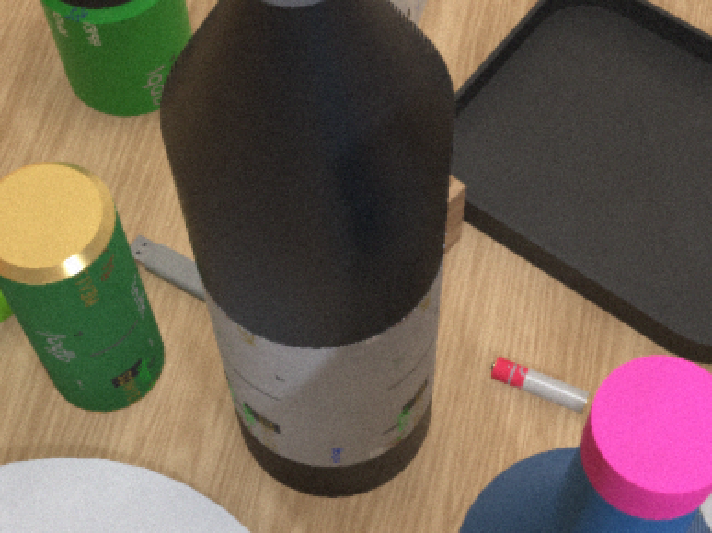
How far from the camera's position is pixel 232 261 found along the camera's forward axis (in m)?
0.397

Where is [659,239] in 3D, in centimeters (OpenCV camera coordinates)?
(14.5, -1.3, 62.6)

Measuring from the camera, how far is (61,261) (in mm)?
477

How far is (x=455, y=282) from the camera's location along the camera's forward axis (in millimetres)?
621

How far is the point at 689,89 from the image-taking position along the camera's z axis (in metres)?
0.668

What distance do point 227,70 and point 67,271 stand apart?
157mm

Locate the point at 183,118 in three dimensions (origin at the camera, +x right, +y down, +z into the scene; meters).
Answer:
(-0.049, -0.042, 0.371)

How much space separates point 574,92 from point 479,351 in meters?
0.154

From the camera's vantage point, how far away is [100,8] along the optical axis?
23.37 inches

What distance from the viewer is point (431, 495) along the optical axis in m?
0.571

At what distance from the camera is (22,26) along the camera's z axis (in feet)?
2.297

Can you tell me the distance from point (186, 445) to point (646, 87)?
295mm

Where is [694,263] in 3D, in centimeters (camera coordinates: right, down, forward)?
(16.0, -0.1, 62.0)

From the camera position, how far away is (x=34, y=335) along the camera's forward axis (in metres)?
0.526

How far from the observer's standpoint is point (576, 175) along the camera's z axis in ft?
2.115
